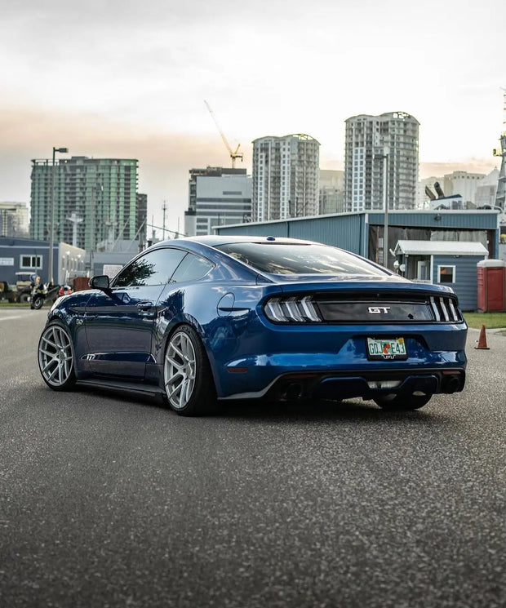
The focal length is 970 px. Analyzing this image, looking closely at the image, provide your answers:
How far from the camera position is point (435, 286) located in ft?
23.9

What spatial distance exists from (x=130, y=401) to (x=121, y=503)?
4019 millimetres

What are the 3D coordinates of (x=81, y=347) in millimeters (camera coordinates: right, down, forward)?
(-1567, 395, 8867)

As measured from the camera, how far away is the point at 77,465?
17.2 ft

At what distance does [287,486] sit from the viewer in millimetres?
4625

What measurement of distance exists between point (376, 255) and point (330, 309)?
55.2 meters

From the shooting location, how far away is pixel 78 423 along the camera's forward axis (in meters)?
6.89

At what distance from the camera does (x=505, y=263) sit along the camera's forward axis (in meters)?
44.3

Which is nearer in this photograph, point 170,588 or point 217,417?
point 170,588

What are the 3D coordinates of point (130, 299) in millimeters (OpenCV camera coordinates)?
(-1037, -41, 8203)

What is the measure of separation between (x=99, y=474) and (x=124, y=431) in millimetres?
1502

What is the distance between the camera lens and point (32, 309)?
4284 cm

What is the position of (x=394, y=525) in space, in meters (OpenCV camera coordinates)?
(0.56, 0.88, 3.88)

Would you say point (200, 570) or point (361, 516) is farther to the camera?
point (361, 516)

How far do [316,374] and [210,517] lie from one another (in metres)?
2.69

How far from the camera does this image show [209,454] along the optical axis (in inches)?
217

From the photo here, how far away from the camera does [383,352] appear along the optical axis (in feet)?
22.4

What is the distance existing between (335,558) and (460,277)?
46.1 meters

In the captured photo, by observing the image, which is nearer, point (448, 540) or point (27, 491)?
point (448, 540)

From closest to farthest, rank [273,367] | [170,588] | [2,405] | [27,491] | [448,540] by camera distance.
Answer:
[170,588]
[448,540]
[27,491]
[273,367]
[2,405]

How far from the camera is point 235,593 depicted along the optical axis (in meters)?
3.02

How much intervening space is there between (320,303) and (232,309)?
0.62 meters

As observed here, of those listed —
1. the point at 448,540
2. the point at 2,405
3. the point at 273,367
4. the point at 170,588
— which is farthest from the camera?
the point at 2,405
